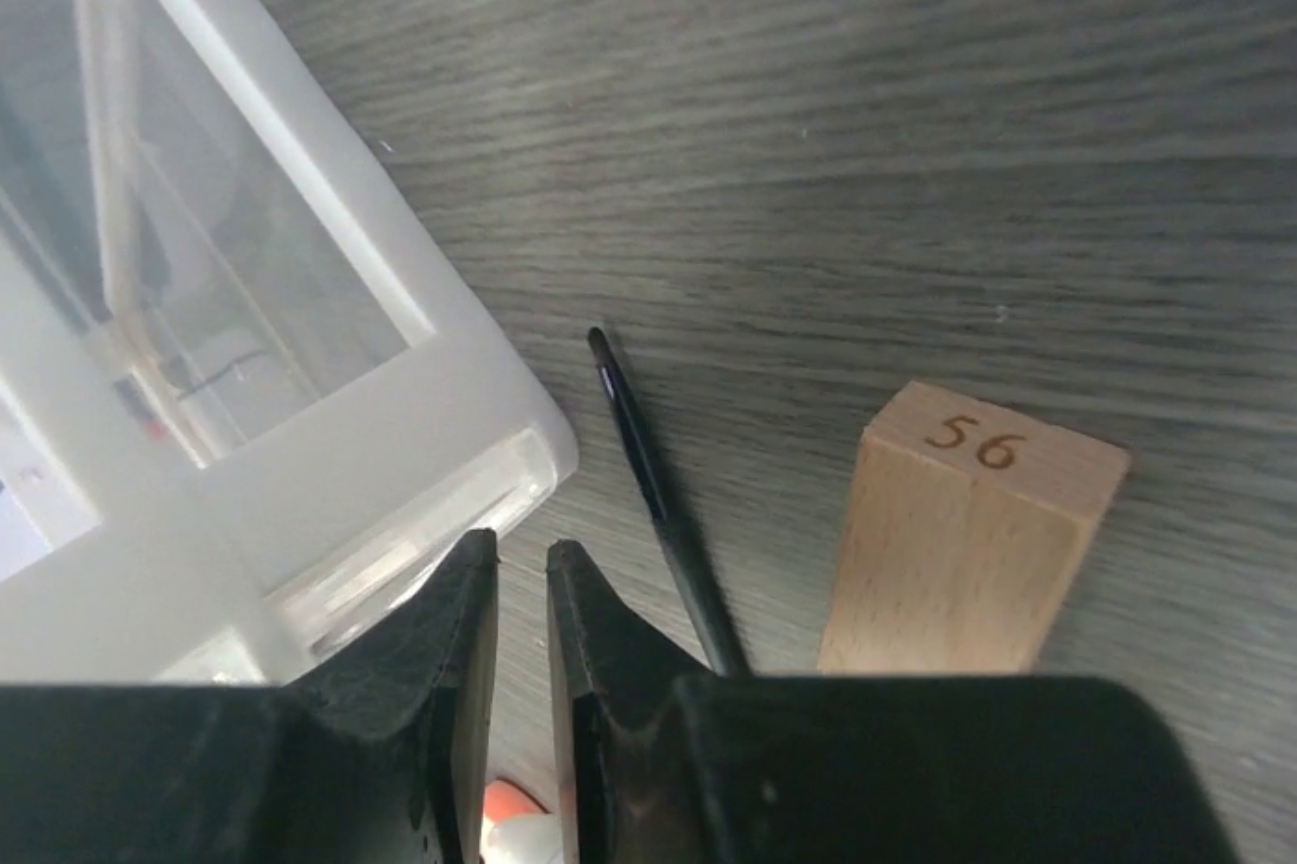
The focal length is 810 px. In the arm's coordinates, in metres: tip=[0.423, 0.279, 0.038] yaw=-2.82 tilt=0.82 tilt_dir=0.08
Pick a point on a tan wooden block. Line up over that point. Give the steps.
Tan wooden block: at (985, 487)
Going straight down, the gripper lands at: (603, 493)
Gap right in the image: about 0.064 m
Gap up in the image: about 0.053 m
Image right, in the arm's axes = (cos(yaw), sin(yaw)) = (cos(-2.82), sin(-2.82)) = (-0.949, -0.316)
Image up, in the arm's axes = (-sin(yaw), cos(yaw)) = (0.316, -0.949)
Move = gap right * image right + gap up * image up = 0.064 * (-0.949, -0.316) + 0.053 * (0.316, -0.949) = (-0.044, -0.071) m
Target = tip + move = (0.423, 0.279) + (-0.044, -0.071) = (0.379, 0.208) m
Length of the move = sqrt((-0.044)^2 + (-0.071)^2) = 0.084 m
Lined up already (within 0.02 m)? 0.084 >= 0.02, so no
